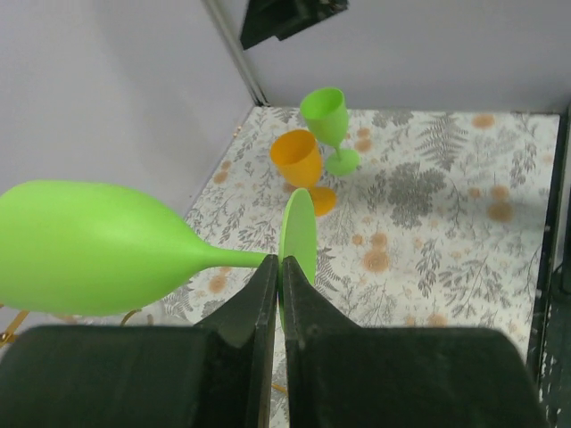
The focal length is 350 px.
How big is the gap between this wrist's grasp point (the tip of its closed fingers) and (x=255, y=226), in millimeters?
603

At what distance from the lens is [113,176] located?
685 millimetres

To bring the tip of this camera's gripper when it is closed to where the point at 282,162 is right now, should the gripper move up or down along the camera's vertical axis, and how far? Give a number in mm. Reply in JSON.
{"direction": "up", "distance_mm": 118}

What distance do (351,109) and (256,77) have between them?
0.299 meters

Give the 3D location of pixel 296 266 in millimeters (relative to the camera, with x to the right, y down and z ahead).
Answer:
(3, 17, 128)

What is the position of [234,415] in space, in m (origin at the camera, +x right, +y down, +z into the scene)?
(-0.008, 0.030, 0.053)

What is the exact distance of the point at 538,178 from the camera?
1.921 feet

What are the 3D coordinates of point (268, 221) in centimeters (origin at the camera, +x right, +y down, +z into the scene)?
(-4.1, 0.6, 74.3)

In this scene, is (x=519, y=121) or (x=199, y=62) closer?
(x=519, y=121)

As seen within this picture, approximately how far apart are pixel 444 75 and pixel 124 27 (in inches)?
25.61

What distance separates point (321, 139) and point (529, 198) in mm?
371

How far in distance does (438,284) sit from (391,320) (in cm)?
9.5

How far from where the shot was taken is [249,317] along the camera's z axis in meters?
0.082

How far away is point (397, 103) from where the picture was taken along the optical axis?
0.845 m

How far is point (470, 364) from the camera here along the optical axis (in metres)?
0.032

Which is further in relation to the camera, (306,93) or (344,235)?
(306,93)

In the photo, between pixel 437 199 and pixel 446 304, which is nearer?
pixel 446 304

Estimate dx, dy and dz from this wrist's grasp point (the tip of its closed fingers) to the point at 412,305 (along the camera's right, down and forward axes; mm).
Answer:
(201, 119, 398)

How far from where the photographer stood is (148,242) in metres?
0.174

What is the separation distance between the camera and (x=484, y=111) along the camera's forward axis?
765 mm

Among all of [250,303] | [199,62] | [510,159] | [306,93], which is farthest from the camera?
[306,93]

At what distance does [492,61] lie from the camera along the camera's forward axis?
66.7 centimetres

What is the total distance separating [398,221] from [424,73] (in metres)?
0.351

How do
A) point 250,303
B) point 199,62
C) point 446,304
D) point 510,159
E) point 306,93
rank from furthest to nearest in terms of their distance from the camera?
point 306,93
point 199,62
point 510,159
point 446,304
point 250,303

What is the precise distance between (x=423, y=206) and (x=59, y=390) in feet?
2.169

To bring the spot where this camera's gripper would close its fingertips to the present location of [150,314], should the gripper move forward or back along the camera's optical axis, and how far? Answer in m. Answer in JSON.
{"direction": "forward", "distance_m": 0.148}

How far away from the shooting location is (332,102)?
65.3 centimetres
